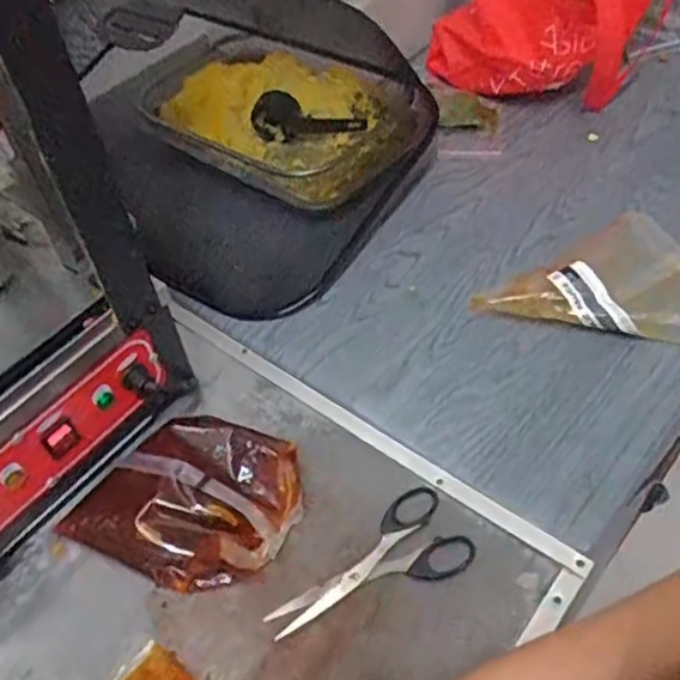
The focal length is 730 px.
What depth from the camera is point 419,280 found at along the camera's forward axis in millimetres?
714

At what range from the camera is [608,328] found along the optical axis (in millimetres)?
643

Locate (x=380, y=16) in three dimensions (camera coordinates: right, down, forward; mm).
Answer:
(58, -467, 1050)

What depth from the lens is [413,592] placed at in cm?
51.5

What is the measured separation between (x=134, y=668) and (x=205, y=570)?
7.7 cm

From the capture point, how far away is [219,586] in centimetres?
53.1

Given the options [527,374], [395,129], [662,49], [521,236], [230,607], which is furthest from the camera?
[662,49]

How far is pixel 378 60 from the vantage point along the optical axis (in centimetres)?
78.6

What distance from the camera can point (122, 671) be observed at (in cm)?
49.6

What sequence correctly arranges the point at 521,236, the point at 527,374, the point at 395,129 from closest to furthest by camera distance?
1. the point at 527,374
2. the point at 521,236
3. the point at 395,129

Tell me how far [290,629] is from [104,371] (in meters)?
0.232

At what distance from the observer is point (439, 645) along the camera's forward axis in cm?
48.9

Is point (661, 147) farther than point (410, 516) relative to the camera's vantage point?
Yes

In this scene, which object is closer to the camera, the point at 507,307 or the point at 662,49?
the point at 507,307

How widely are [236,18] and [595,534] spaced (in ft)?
2.311

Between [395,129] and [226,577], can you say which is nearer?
[226,577]

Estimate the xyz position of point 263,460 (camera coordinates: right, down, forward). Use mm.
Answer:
(-59, 93, 560)

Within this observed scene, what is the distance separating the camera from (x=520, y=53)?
813mm

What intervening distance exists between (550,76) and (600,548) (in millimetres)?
546

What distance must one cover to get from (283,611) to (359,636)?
58 millimetres

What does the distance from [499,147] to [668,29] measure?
0.316 metres

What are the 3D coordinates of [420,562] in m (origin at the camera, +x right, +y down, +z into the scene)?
(0.059, 0.161, 0.528)

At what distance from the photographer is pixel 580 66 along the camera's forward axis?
82.7 centimetres
